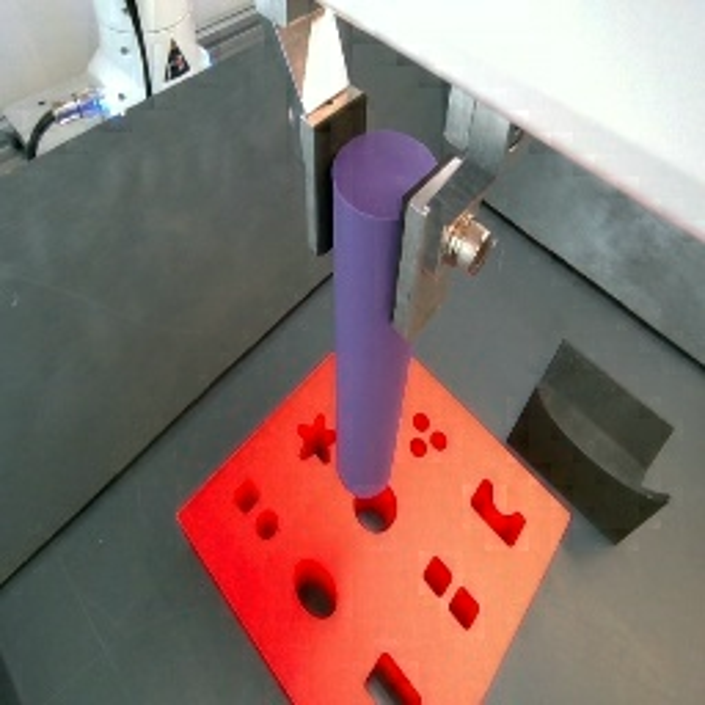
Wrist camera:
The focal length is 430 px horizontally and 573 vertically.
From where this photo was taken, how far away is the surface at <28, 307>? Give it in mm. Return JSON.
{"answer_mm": 357}
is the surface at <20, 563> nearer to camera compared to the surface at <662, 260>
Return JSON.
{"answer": true}
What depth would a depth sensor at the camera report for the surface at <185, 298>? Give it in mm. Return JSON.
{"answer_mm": 442}
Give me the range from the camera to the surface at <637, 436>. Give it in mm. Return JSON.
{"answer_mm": 430}
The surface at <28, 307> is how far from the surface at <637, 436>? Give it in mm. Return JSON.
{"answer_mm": 572}
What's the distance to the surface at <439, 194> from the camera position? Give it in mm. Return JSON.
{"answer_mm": 115}
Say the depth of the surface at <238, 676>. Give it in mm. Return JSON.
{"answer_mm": 328}
